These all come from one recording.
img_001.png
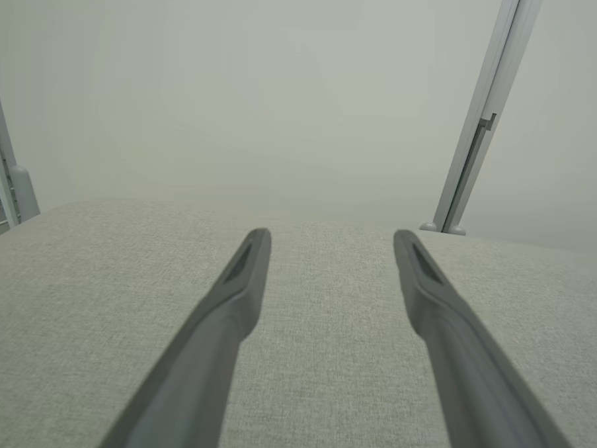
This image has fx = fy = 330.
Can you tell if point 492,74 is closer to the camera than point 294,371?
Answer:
No.
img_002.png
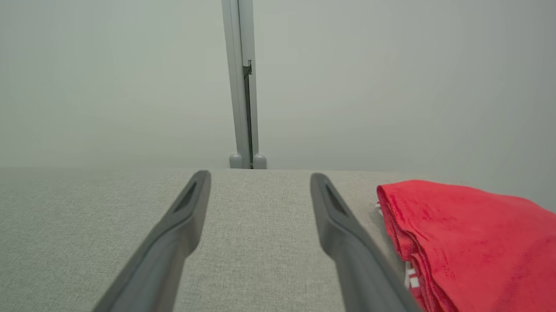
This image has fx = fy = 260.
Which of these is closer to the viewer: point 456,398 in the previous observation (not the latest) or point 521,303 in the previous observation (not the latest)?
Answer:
Point 456,398 in the previous observation (not the latest) is closer.
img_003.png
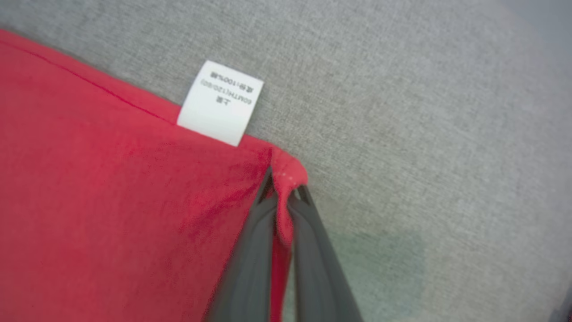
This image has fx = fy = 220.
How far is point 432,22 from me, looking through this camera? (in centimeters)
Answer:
It's 11.0 cm away.
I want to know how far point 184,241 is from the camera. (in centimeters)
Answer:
8.8 cm, roughly.
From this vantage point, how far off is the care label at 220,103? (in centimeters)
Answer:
8.9 cm.
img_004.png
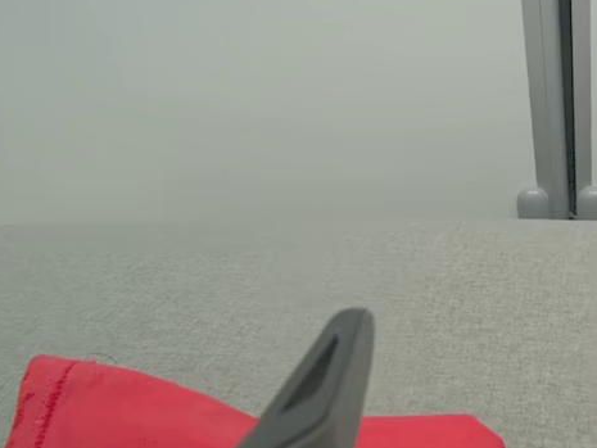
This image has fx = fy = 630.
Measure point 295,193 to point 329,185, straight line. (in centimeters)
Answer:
Around 5.3 cm.
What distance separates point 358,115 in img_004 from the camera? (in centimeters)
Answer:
Estimated at 76.4 cm.
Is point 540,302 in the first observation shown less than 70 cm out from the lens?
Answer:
Yes.
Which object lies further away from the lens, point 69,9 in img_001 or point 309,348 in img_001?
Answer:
Point 69,9 in img_001.
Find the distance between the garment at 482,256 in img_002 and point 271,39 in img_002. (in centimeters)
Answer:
55.9 cm or so.
